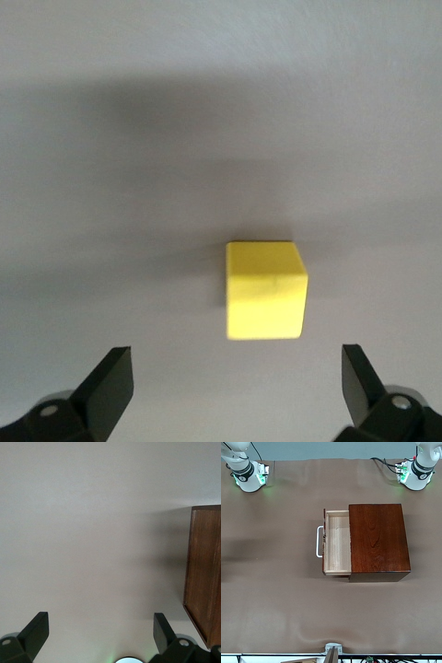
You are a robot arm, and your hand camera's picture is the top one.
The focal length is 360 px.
Q: How far forward must the end effector still travel before its fingertips draw even with the block itself seen at x=266, y=289, in millimeters? Leave out the unit.
A: 53
Q: Find the gripper displacement, left-right and up-down in the camera view, that aligns it with the block itself seen at x=266, y=289. In millimeters, please.
A: right by 15, up by 13
